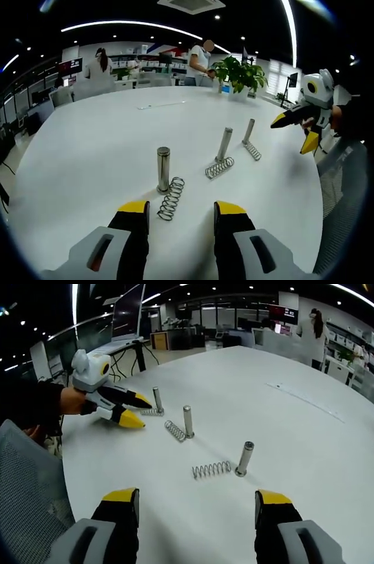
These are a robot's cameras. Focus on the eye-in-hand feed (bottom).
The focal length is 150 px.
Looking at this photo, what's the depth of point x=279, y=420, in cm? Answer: Close to 26.4cm.
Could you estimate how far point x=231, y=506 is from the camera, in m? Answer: About 0.152m from the camera.
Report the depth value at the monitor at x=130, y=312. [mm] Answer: Around 418mm.
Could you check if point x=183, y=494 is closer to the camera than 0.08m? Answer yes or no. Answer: no
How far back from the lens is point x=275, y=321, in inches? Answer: The depth is 81.9in.
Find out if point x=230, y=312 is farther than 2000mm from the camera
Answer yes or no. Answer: yes
